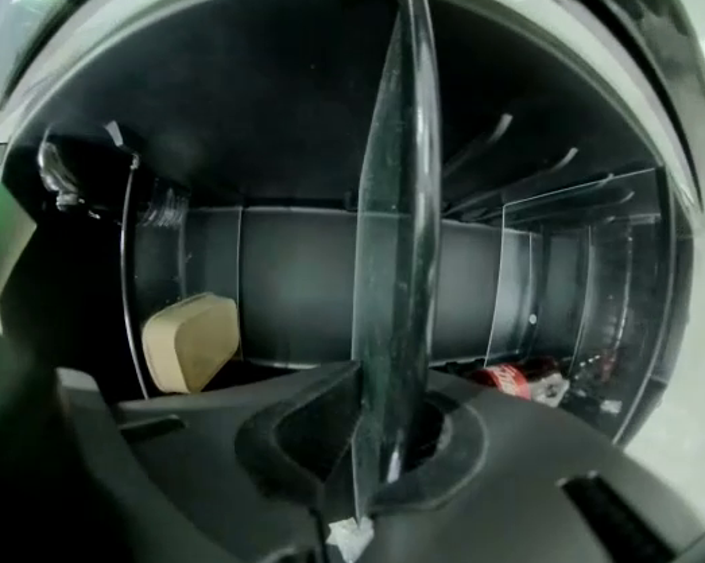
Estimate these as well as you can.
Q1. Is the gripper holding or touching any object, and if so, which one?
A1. The gripper does not appear to be clearly holding any object.

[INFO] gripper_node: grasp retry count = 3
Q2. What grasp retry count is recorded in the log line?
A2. 3 retries

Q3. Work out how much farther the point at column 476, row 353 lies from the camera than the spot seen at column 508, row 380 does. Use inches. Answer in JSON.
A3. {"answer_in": 9.7}

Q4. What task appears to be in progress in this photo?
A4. The gripper appears to be positioned over a dark area with clear dividers, possibly to pick up or place an item.

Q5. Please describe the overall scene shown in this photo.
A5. The photo is a wide-angle view into a dark area with several transparent panels. A rounded tan object rests on the left, and a bottle with a red label and dark contents lies on the right. Dark gripper parts fill the bottom of the view, and a clear upright panel with a shiny edge crosses the middle.

